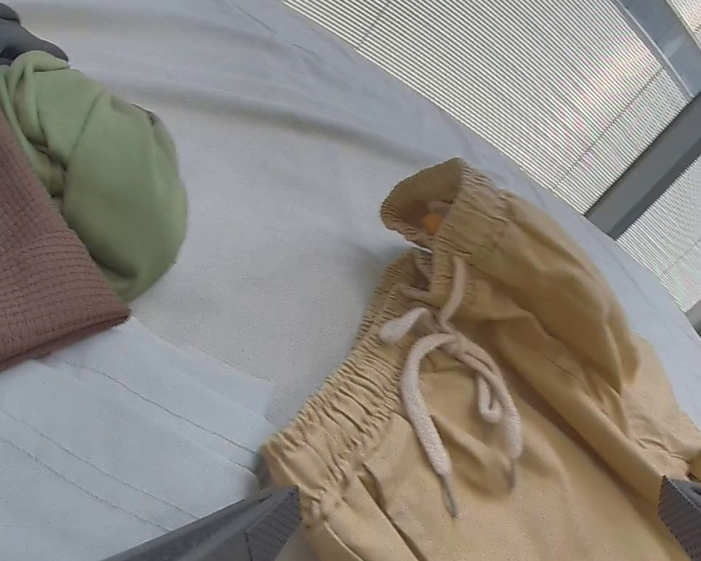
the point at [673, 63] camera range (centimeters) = 86.2
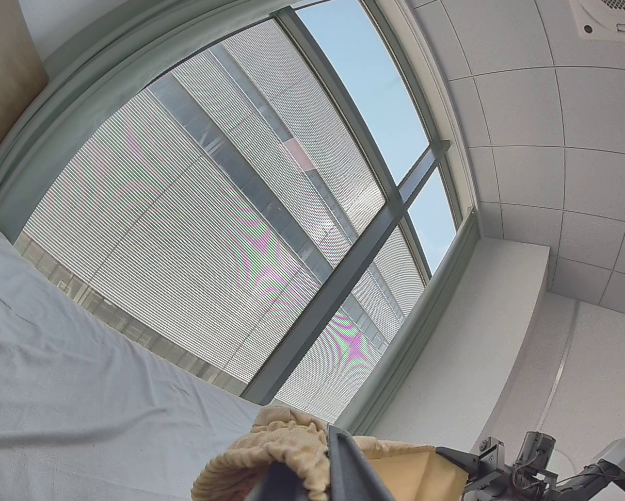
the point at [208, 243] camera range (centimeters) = 110.7
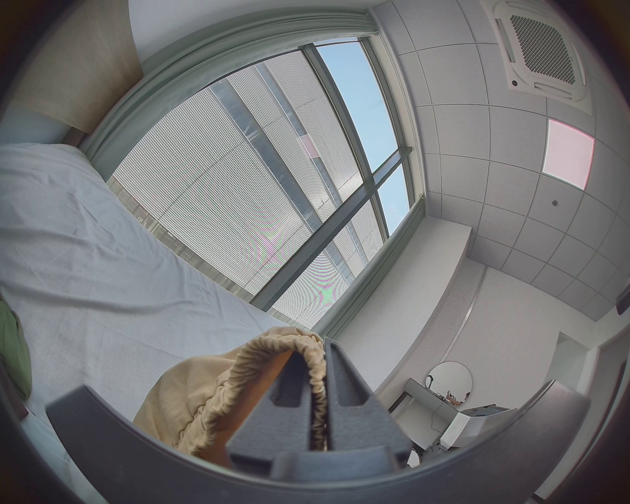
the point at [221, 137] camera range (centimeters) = 83.7
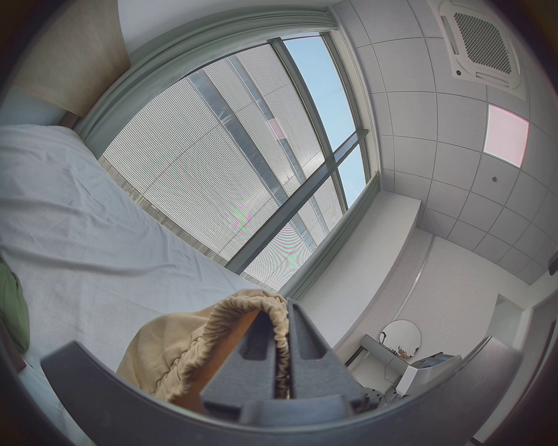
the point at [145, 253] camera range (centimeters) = 45.3
